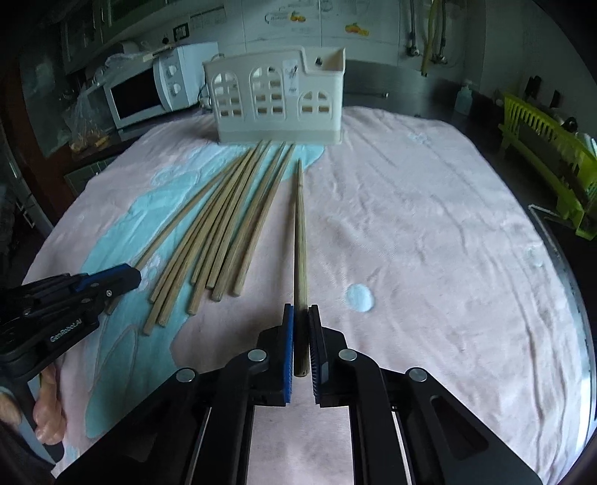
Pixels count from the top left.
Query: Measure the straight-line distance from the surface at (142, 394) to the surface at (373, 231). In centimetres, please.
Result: ~22.1 cm
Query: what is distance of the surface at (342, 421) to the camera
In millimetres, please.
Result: About 101 mm from the camera.
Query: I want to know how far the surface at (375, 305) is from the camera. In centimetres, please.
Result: Depth: 14.7 cm.
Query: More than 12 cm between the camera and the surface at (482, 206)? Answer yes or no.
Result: Yes.
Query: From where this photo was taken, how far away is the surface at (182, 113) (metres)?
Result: The camera is 0.604 m from the surface at (182, 113).
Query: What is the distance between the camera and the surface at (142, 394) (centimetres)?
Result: Depth: 10.8 cm.
